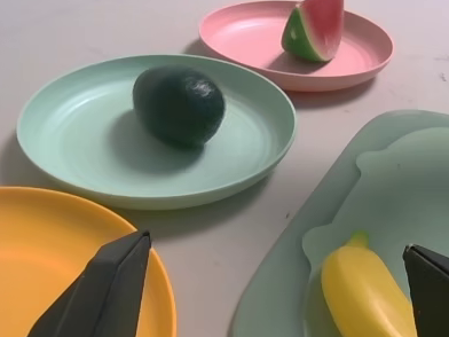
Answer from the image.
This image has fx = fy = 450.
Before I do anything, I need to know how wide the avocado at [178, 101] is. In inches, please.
2.6 in.

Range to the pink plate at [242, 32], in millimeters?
484 mm.

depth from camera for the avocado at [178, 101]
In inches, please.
11.6 in.

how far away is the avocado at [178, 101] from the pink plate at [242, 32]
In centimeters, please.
23.3 cm.

